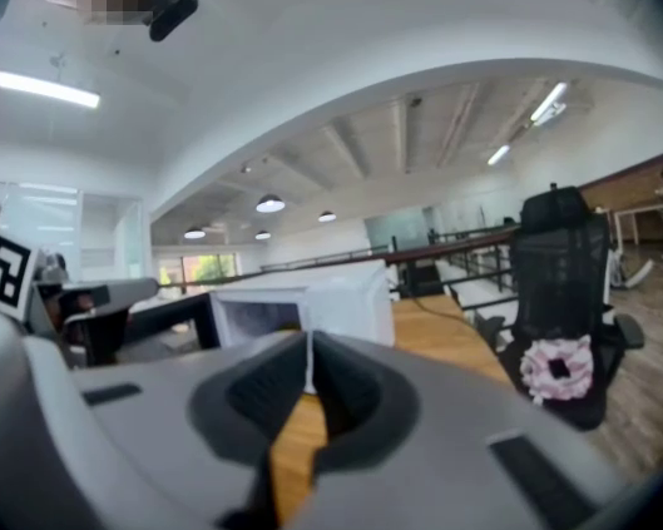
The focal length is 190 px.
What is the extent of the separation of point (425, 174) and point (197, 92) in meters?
5.769

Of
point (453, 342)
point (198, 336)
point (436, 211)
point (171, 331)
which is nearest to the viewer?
point (171, 331)

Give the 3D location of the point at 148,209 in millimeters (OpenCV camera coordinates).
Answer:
(-3098, -859, 2256)

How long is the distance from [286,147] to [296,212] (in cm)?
220.7

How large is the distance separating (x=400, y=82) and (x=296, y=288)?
5.269 ft

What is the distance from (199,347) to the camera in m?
0.420

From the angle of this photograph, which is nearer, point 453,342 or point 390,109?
point 453,342

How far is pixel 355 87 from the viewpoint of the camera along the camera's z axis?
103.1 centimetres

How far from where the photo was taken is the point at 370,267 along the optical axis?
437mm

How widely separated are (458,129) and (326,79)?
4097mm

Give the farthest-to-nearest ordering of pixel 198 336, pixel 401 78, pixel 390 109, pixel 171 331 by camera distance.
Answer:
pixel 390 109, pixel 401 78, pixel 198 336, pixel 171 331

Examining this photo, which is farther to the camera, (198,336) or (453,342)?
(453,342)

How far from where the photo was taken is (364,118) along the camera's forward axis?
3.260 m

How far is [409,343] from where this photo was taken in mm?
551

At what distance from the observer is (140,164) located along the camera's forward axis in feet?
6.302

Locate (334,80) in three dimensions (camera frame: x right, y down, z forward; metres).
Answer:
(0.061, -1.412, 1.067)

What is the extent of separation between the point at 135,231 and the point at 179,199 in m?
1.224

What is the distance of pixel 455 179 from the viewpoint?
185.02 inches

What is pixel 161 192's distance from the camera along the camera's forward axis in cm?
208.7

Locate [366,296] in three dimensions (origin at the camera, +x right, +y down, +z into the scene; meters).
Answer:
(0.059, 0.053, 0.317)

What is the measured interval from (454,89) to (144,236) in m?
6.159

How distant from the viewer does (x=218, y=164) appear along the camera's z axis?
5.222ft

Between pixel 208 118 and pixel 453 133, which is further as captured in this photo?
pixel 453 133
